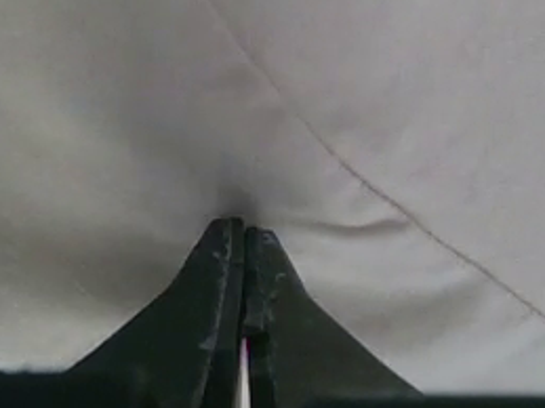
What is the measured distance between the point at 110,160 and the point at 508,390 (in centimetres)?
10.5

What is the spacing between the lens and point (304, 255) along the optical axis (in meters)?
0.157

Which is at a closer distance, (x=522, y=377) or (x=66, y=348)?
(x=66, y=348)

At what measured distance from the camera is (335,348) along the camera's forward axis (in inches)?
3.53

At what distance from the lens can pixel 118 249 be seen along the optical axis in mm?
148

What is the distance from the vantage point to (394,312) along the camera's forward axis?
16.9 centimetres

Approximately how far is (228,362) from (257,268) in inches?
1.21

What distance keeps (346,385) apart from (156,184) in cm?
7.1

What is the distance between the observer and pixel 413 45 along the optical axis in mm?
142

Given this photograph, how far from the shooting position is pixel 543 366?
7.29 inches

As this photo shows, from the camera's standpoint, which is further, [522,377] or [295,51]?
[522,377]

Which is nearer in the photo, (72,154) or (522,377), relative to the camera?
(72,154)

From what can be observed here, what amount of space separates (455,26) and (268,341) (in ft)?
0.248

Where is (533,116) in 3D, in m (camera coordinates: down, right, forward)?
(-0.017, 0.049, 0.154)

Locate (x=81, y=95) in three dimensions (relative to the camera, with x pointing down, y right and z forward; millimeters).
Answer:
(-18, -31, 133)

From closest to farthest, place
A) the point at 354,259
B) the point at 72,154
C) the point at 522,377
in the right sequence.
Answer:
the point at 72,154
the point at 354,259
the point at 522,377

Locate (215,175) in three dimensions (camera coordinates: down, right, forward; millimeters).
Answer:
(-5, -10, 145)

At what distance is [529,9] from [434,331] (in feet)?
0.227

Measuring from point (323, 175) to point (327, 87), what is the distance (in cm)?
1.7

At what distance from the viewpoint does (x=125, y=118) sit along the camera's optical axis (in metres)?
0.137

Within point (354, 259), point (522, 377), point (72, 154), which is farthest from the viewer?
point (522, 377)

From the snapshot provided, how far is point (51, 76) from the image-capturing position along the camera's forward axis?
0.131m

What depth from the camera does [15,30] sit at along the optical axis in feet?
0.415
